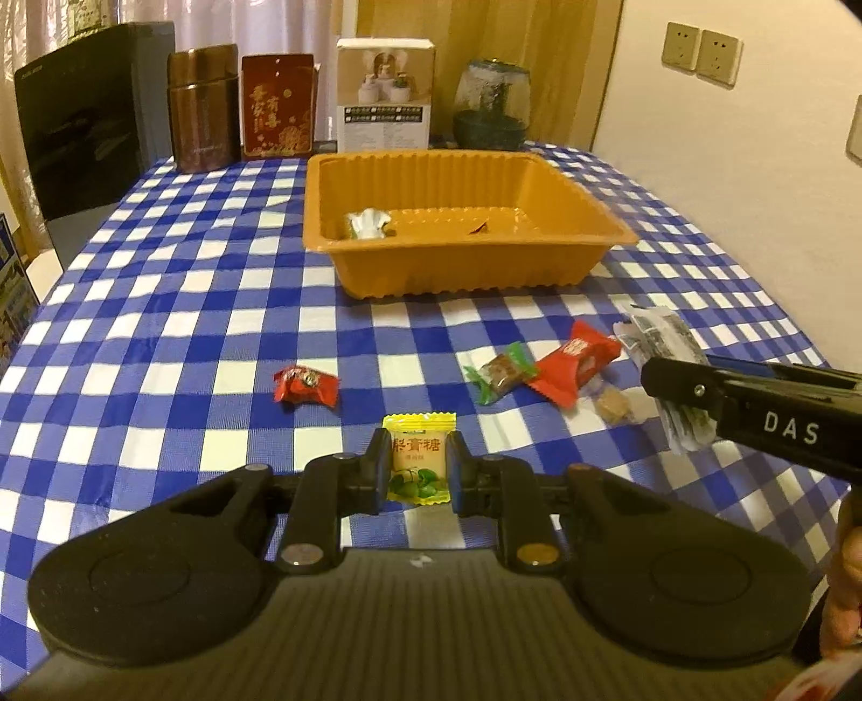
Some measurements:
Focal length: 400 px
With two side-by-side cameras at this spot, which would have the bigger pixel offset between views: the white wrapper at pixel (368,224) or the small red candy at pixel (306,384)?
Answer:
the small red candy
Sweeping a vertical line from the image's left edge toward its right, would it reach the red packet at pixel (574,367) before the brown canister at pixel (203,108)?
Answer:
no
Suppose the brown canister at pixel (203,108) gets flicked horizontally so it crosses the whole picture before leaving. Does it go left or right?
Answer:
right
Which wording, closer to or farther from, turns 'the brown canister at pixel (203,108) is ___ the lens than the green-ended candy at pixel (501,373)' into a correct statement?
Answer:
farther from
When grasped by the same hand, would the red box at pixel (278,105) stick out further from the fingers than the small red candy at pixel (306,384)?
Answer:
yes
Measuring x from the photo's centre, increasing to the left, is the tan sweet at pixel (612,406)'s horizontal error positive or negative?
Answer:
negative
